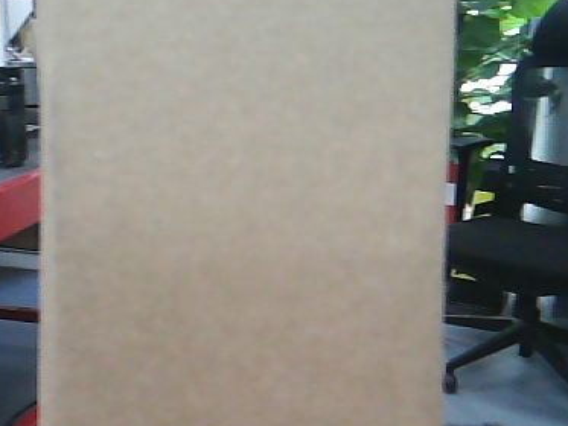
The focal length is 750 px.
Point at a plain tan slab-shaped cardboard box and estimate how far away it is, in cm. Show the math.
Position in the image: (247, 84)
Opposite edges: (44, 296), (440, 296)
Size in the image = 440 - 44 = 396 px
Real size ≈ 4.5 cm
Depth = focal length × real size / size in the image = 750 × 4.5 / 396 = 8.5 cm
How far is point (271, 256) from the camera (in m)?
0.085
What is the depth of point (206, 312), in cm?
8.5
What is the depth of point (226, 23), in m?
0.085
